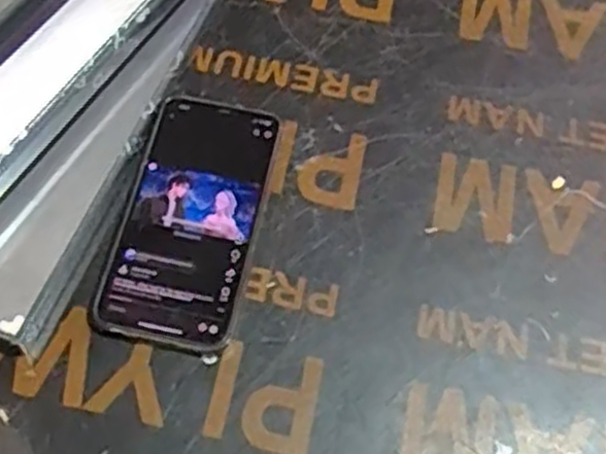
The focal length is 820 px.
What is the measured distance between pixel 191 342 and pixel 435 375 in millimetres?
134

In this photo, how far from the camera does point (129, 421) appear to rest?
423 millimetres

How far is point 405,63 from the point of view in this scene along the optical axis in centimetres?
54.9

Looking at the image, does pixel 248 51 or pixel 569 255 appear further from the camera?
pixel 248 51

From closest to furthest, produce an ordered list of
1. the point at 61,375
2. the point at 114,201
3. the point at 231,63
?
the point at 61,375
the point at 114,201
the point at 231,63

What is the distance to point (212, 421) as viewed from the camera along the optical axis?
1.399ft

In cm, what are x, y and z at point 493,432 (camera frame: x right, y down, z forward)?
(10.0, 10.9, 43.6)

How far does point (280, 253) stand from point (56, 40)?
0.699 feet

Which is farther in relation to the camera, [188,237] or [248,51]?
[248,51]

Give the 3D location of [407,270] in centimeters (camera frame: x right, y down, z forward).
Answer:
(6.0, 2.5, 47.5)

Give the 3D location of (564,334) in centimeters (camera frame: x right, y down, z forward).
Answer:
(14.6, 6.0, 46.4)

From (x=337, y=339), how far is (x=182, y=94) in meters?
0.18

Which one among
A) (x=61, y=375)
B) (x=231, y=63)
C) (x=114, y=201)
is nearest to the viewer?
(x=61, y=375)

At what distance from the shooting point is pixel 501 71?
1.797 feet

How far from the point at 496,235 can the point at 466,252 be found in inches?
0.89

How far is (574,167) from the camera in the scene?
520mm

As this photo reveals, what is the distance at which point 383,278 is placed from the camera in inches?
18.61

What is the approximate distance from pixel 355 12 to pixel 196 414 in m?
0.29

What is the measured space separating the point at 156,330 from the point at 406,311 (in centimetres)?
14.0

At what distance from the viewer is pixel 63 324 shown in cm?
44.1

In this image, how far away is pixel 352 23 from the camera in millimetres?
558

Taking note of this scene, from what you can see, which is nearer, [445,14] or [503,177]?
[503,177]

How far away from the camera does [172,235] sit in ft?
1.52
